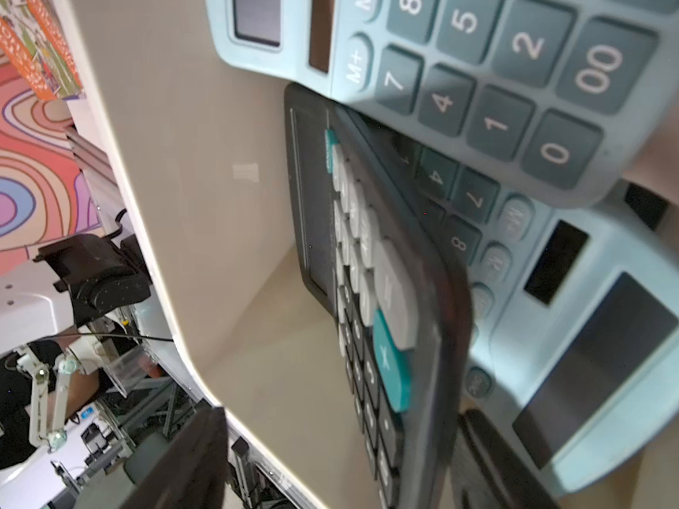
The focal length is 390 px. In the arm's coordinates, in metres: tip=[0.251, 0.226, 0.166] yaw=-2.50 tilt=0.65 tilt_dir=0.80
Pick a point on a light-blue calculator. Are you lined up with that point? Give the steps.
Light-blue calculator: at (470, 15)
Where the gripper would land, going straight down: (481, 249)
Offset right in the image ≈ -0.012 m
Offset up in the image ≈ 0.080 m
Image right, in the arm's axes = (cos(yaw), sin(yaw)) = (cos(-2.50), sin(-2.50)) = (-0.801, -0.598)
Image up, in the arm's axes = (-sin(yaw), cos(yaw)) = (0.598, -0.801)
Move = offset right × image right + offset up × image up = -0.012 × (-0.801, -0.598) + 0.080 × (0.598, -0.801) = (0.057, -0.057) m
Target = tip + move = (0.251, 0.226) + (0.057, -0.057) = (0.308, 0.169) m
Distance to move = √(0.057² + (-0.057)²) = 0.081 m
Lined up (within 0.02 m)? 0.081 ≥ 0.02, so no
